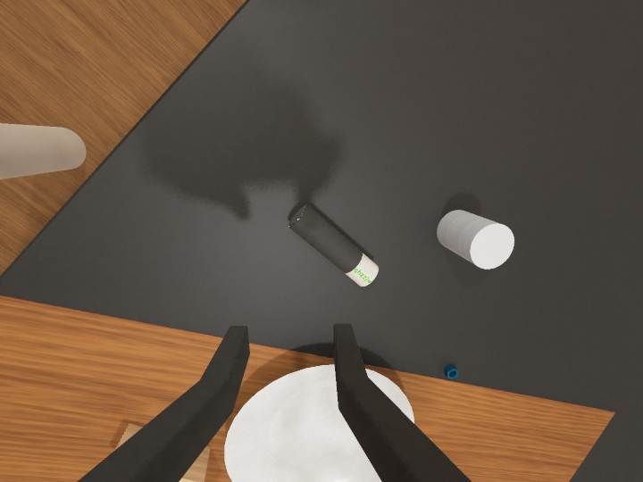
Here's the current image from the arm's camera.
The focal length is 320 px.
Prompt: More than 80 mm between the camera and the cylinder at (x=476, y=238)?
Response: Yep

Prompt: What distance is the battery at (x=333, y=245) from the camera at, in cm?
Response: Roughly 20 cm

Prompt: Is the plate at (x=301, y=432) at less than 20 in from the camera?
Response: Yep

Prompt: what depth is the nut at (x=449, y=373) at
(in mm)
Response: Roughly 268 mm

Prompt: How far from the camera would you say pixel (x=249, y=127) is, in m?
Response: Roughly 0.19 m

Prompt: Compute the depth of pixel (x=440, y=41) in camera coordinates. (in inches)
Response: Roughly 8 in

